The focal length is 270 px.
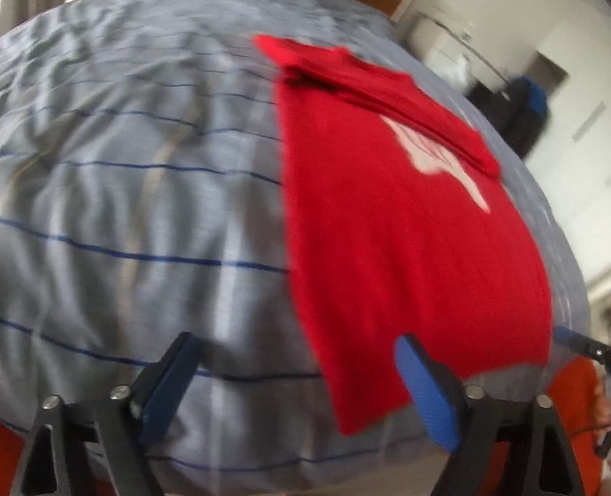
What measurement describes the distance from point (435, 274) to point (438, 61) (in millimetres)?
1711

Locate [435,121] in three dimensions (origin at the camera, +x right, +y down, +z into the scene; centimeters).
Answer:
(20.3, -19.9, 35.9)

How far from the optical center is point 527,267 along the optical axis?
25.8 cm

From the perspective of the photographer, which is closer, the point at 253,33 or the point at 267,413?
the point at 267,413

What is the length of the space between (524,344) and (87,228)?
0.349 m

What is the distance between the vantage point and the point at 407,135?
10.52 inches

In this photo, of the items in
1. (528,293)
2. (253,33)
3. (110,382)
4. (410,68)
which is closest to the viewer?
(110,382)

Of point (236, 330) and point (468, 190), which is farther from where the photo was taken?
point (468, 190)

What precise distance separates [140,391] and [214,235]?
8.0 cm

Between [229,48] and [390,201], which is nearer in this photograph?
[390,201]

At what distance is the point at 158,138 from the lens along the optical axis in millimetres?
142

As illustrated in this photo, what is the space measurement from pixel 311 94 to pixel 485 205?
0.232 m

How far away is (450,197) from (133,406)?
28.0 cm

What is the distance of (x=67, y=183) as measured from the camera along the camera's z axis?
0.343 ft

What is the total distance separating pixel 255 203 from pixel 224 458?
5.03 inches

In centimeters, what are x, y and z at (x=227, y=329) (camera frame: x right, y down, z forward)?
(-3.3, 3.4, 10.9)

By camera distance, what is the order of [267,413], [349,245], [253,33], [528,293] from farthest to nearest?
1. [253,33]
2. [528,293]
3. [349,245]
4. [267,413]

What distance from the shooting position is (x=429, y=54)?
1.215 metres

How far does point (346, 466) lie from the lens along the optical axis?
10.9cm

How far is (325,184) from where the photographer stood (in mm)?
171

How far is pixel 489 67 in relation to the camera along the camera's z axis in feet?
3.862

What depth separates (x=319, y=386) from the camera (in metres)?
0.116

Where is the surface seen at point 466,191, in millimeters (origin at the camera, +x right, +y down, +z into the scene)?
(182, -65, 266)
